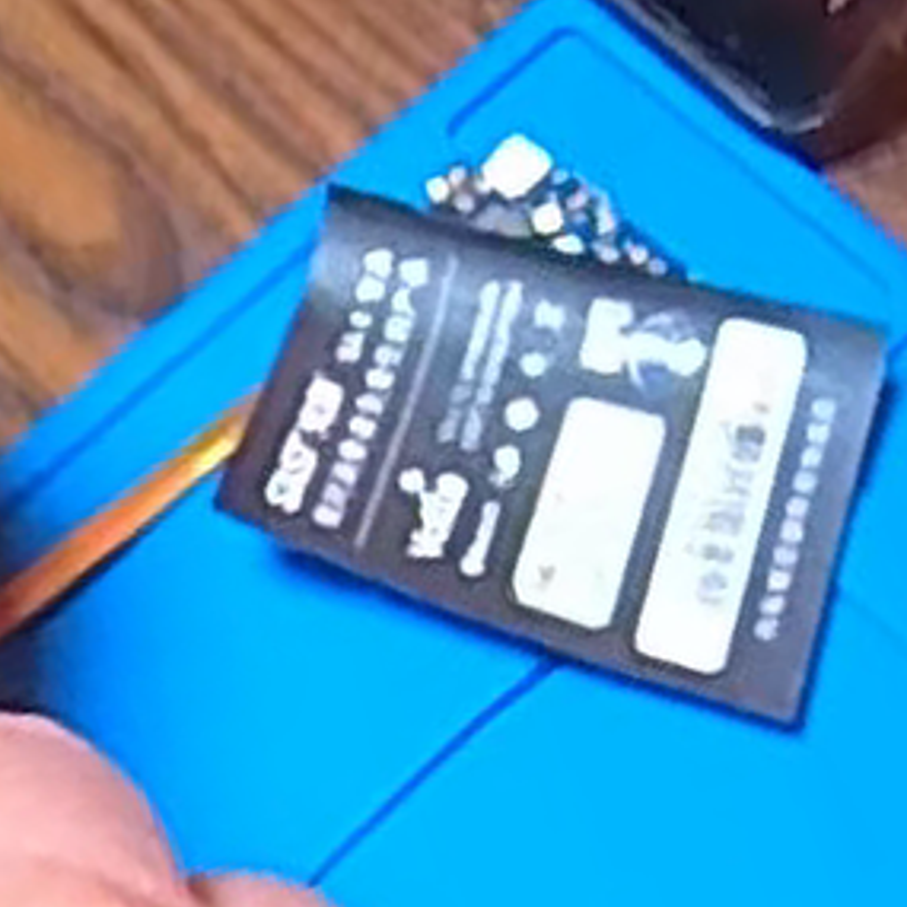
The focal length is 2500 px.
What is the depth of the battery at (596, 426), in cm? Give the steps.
Edge pixels: (266, 379), (846, 544)
Physical size: about 7.4 cm
Size in the image = sqrt((846 - 266)^2 + (544 - 379)^2) = 603 px
Distance = focal length * physical size / size in the image = 2500 * 7.4 / 603 = 30.7 cm
